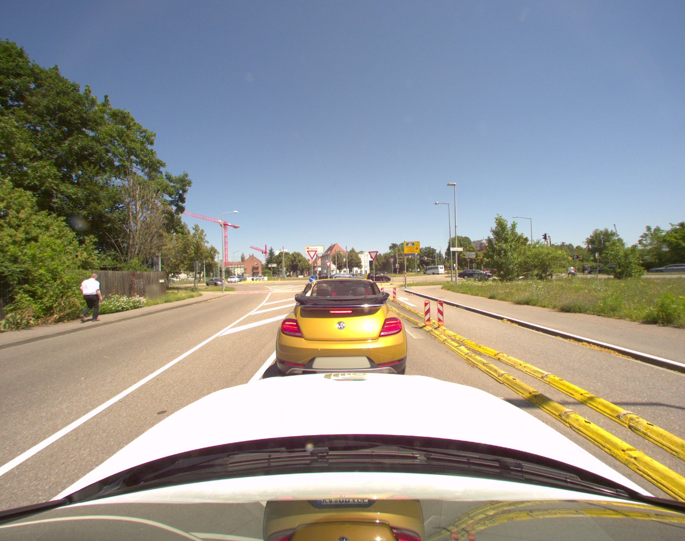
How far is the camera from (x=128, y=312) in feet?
41.6

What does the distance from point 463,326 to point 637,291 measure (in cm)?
1038

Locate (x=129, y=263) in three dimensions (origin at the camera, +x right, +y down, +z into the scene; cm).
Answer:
(-1337, -43, 1674)

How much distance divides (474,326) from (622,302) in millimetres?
5824

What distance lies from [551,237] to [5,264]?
42686 mm

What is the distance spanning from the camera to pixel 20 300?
904 cm

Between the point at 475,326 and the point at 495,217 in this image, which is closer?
the point at 475,326

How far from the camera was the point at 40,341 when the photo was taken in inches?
290

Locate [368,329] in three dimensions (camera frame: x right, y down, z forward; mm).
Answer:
(327, 735, 3372)

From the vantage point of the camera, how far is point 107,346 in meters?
6.47

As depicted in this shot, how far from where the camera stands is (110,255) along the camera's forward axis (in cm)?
1679

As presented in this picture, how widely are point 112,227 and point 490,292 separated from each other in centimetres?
2475

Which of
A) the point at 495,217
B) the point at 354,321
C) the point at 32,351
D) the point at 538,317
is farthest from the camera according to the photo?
the point at 495,217

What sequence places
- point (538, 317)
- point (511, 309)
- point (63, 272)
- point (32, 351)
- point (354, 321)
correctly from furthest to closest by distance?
point (63, 272)
point (511, 309)
point (538, 317)
point (32, 351)
point (354, 321)

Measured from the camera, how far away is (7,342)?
22.8ft

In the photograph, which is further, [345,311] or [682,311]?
[682,311]

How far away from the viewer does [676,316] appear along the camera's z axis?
20.2 ft

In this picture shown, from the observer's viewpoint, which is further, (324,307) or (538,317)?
(538,317)

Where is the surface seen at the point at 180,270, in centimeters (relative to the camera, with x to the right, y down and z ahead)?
(-2475, 7, 4080)

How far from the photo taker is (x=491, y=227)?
23.9 metres

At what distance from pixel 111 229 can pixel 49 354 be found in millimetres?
15384

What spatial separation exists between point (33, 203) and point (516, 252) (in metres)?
32.2

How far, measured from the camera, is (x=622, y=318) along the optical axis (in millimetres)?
7095
